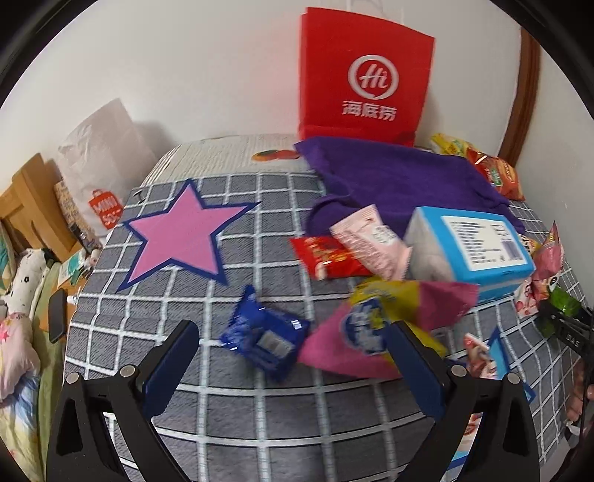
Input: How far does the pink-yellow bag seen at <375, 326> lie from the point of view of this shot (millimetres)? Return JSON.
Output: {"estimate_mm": 124}
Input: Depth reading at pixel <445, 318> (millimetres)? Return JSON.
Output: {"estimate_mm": 126}
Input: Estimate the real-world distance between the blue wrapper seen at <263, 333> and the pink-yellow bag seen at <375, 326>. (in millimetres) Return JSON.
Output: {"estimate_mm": 77}
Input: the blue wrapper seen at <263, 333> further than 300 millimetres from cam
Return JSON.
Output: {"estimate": false}
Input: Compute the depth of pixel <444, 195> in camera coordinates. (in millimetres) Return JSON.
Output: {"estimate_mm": 302}
